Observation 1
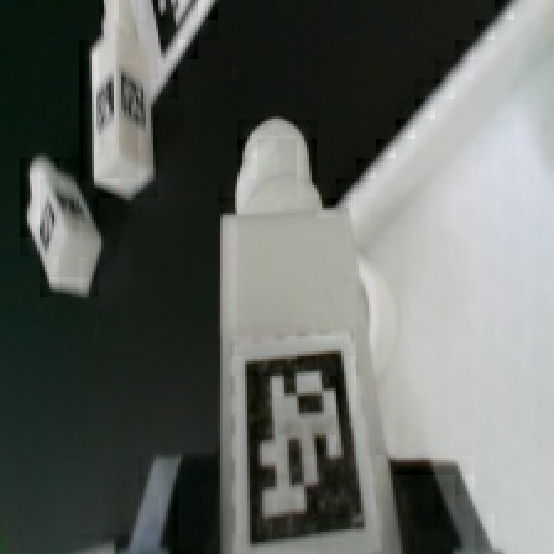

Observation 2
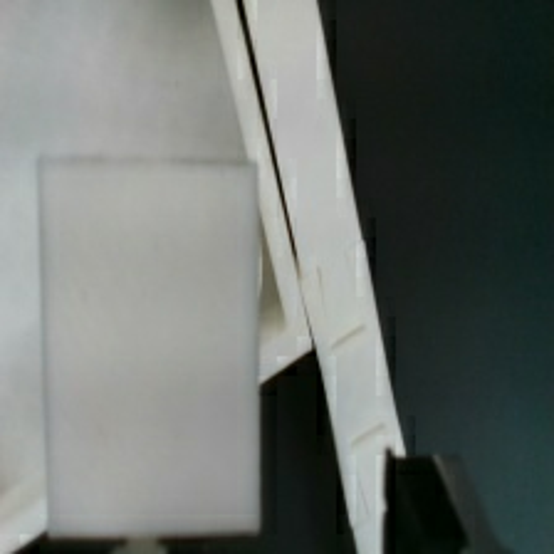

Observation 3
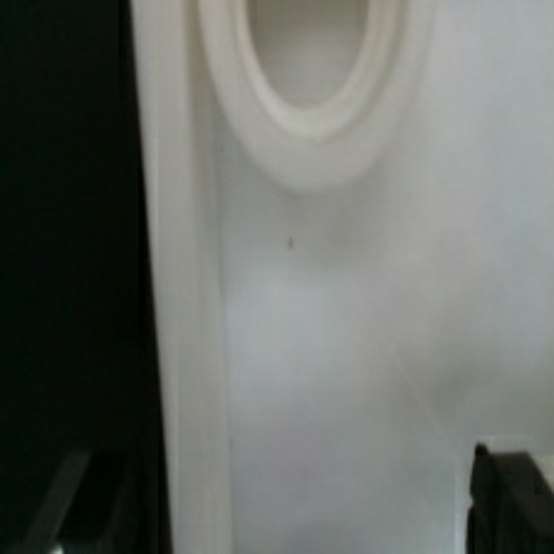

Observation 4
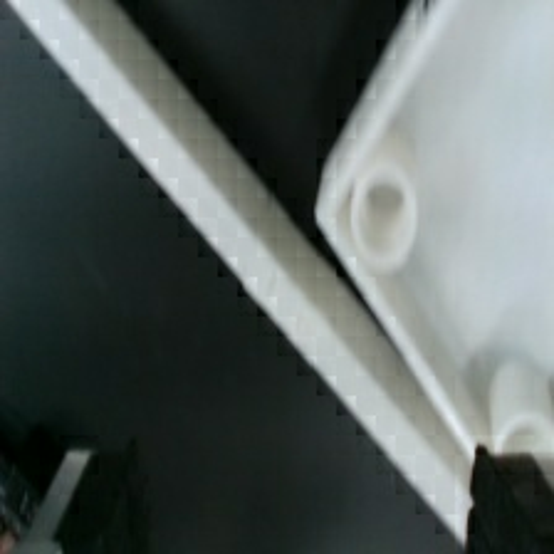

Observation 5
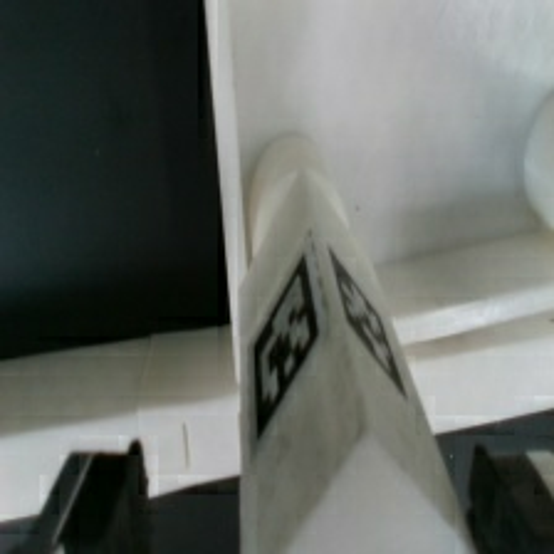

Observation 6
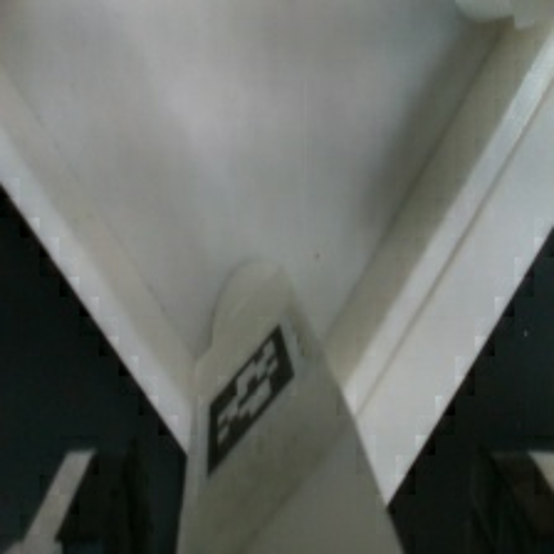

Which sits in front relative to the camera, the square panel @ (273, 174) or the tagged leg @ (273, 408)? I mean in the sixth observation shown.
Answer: tagged leg
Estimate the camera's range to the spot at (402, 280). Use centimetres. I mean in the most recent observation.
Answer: 12.6
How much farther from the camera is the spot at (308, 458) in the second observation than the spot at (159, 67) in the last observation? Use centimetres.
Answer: 3.4
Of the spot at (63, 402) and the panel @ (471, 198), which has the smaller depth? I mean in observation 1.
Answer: panel @ (471, 198)
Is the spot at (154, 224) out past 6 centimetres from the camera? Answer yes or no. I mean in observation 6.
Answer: yes
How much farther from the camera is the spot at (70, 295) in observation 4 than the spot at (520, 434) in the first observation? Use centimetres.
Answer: 16.7
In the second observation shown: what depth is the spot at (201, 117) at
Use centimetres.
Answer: 14.1
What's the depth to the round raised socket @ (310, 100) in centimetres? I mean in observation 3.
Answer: 8.0
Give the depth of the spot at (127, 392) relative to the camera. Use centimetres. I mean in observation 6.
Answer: 14.1
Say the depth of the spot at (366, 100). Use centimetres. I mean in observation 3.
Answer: 6.3
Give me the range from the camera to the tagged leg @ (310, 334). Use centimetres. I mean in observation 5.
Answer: 8.2
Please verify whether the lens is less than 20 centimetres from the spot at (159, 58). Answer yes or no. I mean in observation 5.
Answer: yes
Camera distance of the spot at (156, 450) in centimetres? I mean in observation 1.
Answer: 27.0
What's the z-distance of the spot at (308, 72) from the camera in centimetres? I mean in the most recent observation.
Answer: 13.6
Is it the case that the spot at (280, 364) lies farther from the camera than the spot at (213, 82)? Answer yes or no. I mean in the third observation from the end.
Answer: yes
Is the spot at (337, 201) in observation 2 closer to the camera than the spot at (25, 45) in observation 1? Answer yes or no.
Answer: yes
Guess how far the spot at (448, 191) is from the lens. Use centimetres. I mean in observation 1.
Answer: 17.6
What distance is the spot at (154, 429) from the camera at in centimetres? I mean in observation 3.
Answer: 8.5
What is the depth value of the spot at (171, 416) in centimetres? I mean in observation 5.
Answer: 13.6
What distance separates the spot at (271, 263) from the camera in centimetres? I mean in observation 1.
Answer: 8.4
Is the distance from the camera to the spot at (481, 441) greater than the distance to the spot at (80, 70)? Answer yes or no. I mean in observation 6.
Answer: yes
